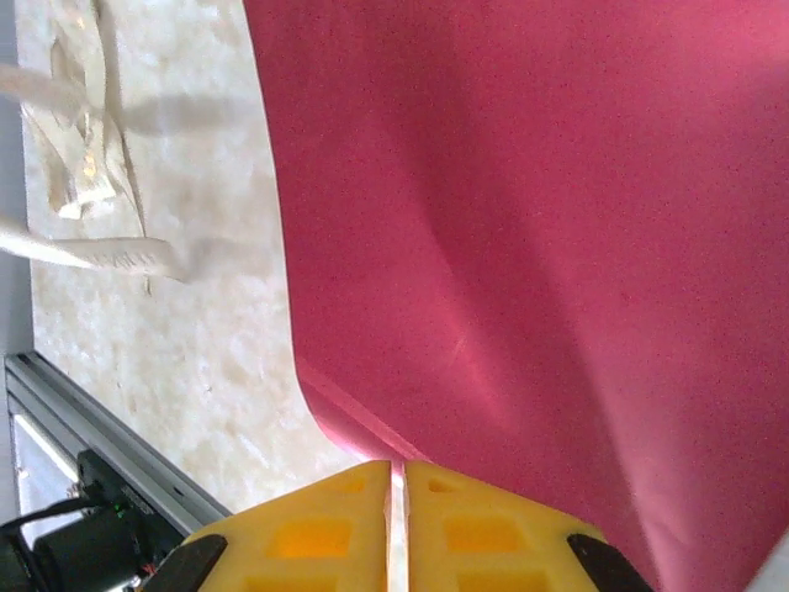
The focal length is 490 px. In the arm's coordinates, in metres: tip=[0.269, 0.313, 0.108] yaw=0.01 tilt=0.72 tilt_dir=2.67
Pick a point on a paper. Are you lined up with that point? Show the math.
Paper: pixel (530, 222)
Where the gripper would land if lowered straight down: (567, 369)
Gap right in the picture ≈ -0.012 m
Gap up in the picture ≈ 0.051 m
Picture right, in the arm's axes = (cos(yaw), sin(yaw)) = (cos(0.01), sin(0.01)) = (1.000, 0.010)
Picture up, in the arm's axes = (-sin(yaw), cos(yaw)) = (-0.010, 1.000)
Move = gap right × picture right + gap up × picture up = -0.012 × (1.000, 0.010) + 0.051 × (-0.010, 1.000) = (-0.013, 0.051) m
Goal = tip + move = (0.269, 0.313) + (-0.013, 0.051) = (0.256, 0.364) m
Length of the move = √((-0.013)² + 0.051²) = 0.053 m
Lined up (within 0.02 m)? 0.053 ≥ 0.02, so no
